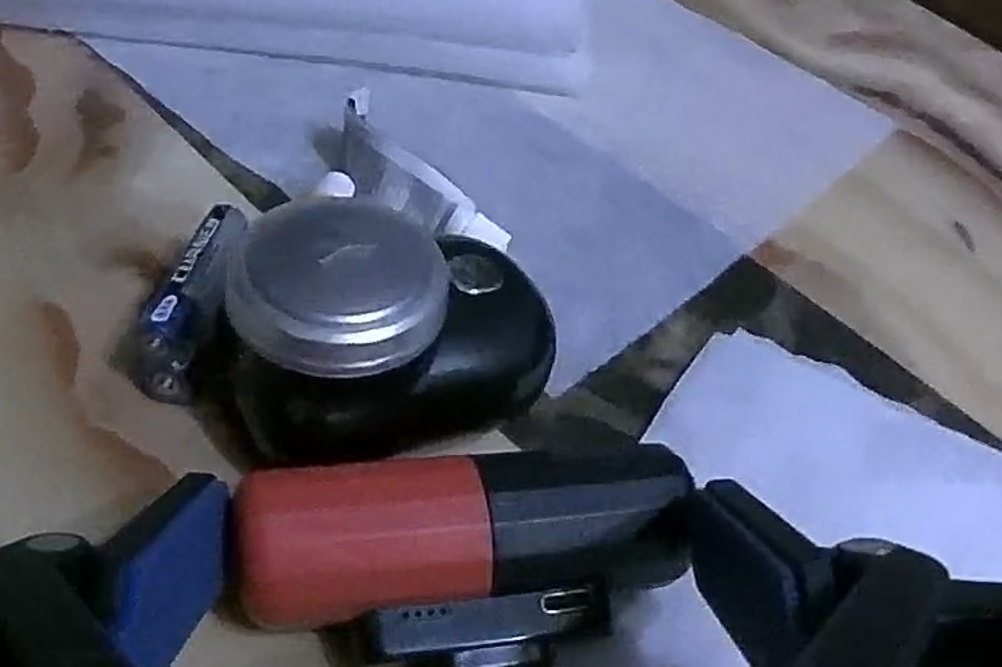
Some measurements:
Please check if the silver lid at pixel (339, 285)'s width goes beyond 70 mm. no
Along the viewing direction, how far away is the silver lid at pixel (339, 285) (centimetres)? 16.8 cm from the camera.
